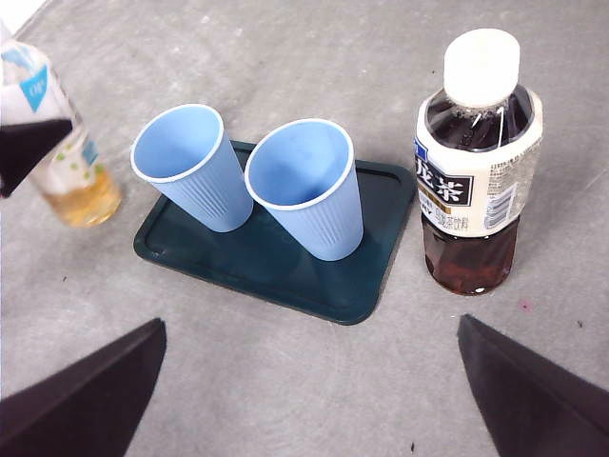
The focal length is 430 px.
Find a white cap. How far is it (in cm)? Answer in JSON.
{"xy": [482, 57], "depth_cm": 18.8}
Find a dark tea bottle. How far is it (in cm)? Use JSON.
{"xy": [481, 126], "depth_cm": 19.8}
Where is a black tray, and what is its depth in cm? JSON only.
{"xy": [254, 259], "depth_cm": 40.7}
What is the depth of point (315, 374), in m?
0.342
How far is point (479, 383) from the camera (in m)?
0.109
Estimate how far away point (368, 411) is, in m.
0.318
